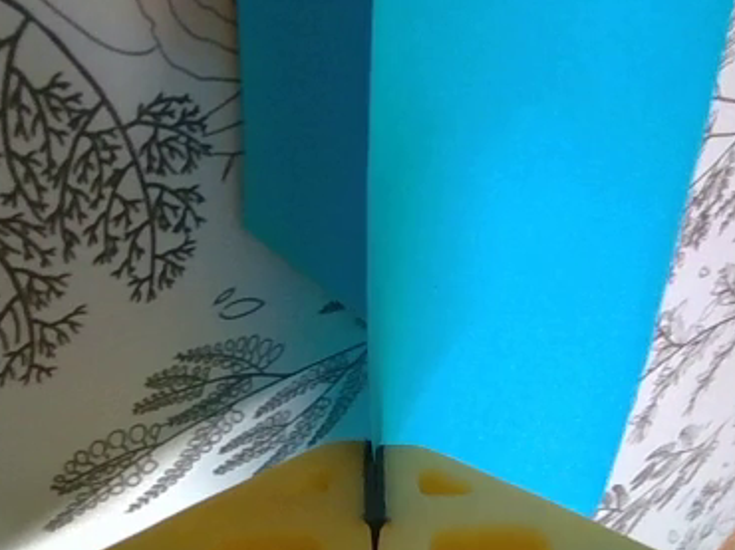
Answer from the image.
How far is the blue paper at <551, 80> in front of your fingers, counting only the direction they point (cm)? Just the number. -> 4.2
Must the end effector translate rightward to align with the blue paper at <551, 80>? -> Yes.
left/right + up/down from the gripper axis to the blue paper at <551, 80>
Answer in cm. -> right: 2.7; up: 3.8
